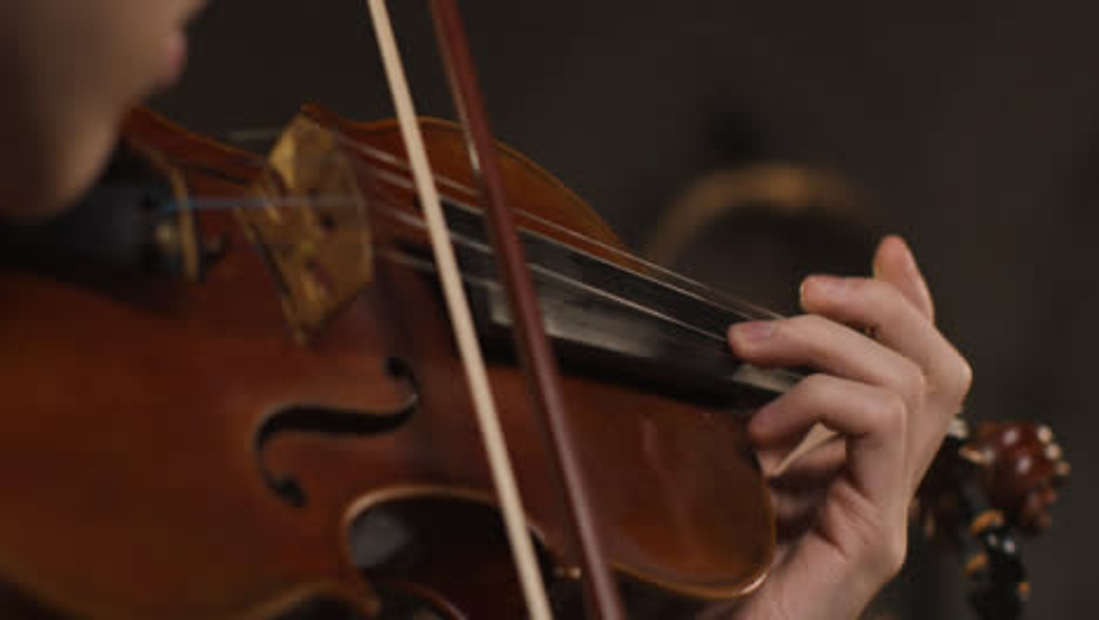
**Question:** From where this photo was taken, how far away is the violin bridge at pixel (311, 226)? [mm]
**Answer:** approx. 280 millimetres

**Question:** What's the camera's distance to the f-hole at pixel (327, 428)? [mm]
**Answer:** approx. 273 millimetres

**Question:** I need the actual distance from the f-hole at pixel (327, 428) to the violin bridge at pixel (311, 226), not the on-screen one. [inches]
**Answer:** approx. 1.6 inches

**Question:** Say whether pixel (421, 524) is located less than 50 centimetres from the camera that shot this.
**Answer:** yes

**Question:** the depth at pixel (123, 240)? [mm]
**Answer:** approx. 259 millimetres

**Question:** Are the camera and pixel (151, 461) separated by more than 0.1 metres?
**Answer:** yes

